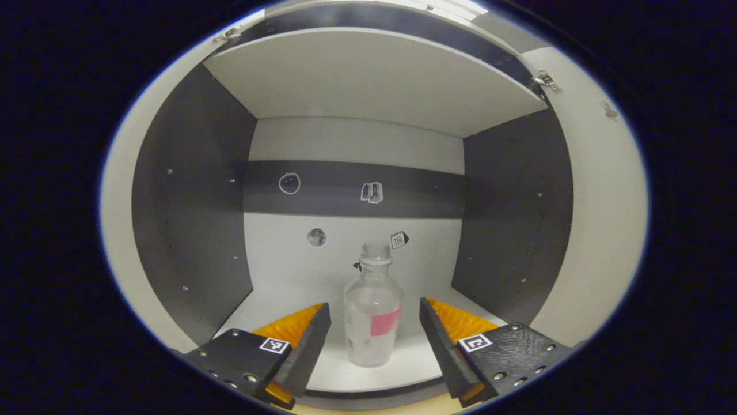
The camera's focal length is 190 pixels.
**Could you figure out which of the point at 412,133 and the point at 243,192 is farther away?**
the point at 412,133

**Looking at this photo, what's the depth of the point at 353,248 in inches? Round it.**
15 inches

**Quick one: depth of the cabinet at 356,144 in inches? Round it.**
15 inches

